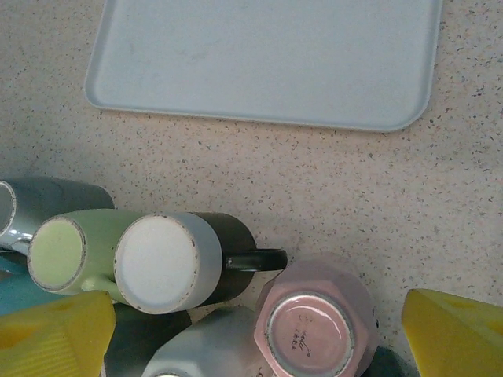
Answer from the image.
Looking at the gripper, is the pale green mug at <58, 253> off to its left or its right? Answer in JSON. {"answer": "left"}
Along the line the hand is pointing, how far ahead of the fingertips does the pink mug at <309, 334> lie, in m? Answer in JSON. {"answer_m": 0.046}
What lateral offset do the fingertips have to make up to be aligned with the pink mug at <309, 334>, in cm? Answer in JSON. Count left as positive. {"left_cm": -2.9}
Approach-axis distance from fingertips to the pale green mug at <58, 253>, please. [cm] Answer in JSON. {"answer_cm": 11.9}
